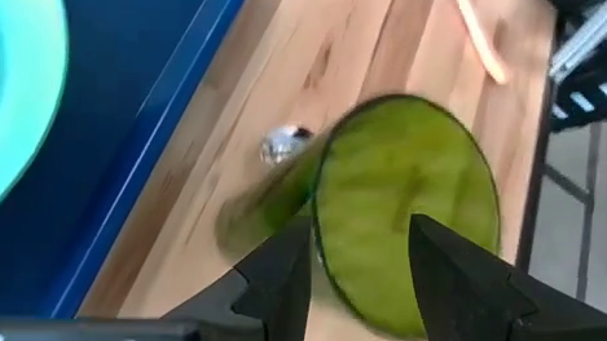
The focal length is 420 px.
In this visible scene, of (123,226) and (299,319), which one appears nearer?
(299,319)

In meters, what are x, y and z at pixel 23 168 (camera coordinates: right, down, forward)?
(-0.128, -0.001, 0.199)

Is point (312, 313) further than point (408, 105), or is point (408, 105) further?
point (312, 313)

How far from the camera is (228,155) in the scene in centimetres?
29.1

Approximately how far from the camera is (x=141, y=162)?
0.243 meters

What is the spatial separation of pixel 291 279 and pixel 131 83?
0.763 feet

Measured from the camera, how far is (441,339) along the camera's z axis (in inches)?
3.31

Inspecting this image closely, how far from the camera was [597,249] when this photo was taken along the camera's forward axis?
6.857 ft

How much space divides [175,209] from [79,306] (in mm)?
74

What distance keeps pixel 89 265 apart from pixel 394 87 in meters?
0.272

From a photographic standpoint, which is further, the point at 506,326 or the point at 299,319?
the point at 299,319

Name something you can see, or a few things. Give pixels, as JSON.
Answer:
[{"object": "cup", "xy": [403, 165]}]

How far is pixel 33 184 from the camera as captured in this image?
0.771 ft

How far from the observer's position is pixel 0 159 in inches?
8.03

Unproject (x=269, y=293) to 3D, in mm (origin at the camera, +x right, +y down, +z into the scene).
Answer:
(-5, 19, 65)

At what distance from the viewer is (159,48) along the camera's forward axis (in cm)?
27.9

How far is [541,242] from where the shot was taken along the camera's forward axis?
6.198ft

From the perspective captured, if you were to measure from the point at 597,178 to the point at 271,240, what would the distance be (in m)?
2.663
